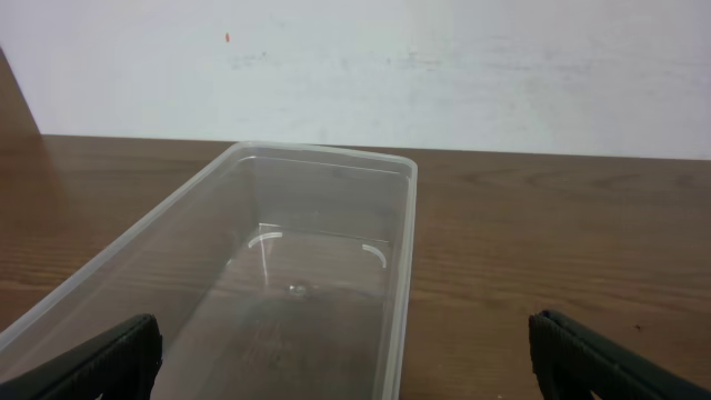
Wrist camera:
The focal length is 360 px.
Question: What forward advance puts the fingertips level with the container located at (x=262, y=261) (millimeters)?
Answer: 229 mm.

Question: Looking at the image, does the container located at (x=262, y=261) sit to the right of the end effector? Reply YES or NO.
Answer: NO.

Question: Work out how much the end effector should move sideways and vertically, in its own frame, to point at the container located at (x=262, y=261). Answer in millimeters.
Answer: Left 96 mm, then down 143 mm.

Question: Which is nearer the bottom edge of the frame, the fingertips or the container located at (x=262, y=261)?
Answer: The fingertips.

